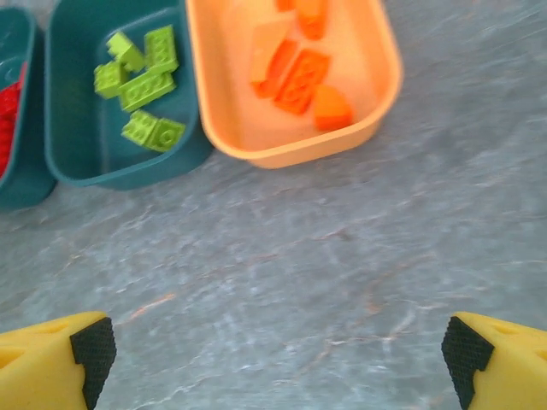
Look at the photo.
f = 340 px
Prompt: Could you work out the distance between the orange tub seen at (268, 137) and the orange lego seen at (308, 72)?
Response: 74 millimetres

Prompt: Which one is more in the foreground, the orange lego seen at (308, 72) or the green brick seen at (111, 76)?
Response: The orange lego

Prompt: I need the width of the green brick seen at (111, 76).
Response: 38 millimetres

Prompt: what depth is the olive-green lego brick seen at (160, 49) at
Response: 379 millimetres

